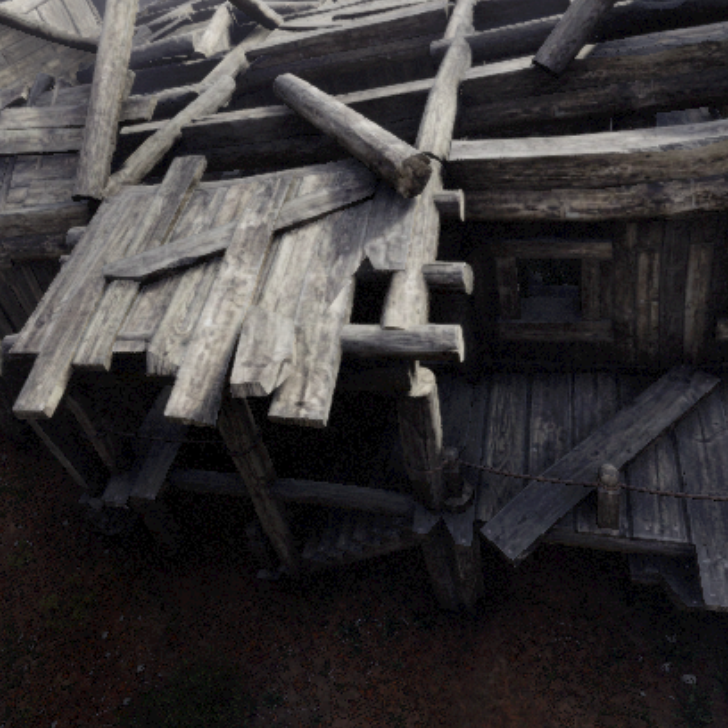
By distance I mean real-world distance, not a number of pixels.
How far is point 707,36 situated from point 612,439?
5.06 m

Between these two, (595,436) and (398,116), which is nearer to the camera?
(595,436)

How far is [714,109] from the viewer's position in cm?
1184

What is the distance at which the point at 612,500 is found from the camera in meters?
6.10

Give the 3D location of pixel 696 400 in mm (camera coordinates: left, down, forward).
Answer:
(-3811, 405, 7083)

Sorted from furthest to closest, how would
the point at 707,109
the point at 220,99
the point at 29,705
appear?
1. the point at 707,109
2. the point at 220,99
3. the point at 29,705

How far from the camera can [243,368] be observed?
4697 millimetres

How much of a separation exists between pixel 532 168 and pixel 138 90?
1105 centimetres

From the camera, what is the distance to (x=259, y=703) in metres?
8.05

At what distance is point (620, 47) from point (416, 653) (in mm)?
8523

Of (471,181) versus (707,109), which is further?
(707,109)

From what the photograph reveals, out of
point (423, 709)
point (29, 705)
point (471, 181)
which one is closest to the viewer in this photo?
point (471, 181)

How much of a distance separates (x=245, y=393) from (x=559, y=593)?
20.3 ft

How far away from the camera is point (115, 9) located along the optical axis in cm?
818

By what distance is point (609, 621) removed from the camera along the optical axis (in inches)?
320

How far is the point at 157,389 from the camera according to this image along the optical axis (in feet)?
33.8

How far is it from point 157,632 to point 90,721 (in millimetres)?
1437

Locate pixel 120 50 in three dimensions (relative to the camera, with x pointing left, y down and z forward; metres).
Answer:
(3.70, -4.74, 8.13)

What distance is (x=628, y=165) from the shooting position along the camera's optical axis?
5992 mm

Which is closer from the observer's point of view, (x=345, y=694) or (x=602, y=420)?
(x=602, y=420)

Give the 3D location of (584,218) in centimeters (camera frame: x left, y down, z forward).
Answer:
(-235, -159, 641)

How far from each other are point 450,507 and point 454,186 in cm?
366

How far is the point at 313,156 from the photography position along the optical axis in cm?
907
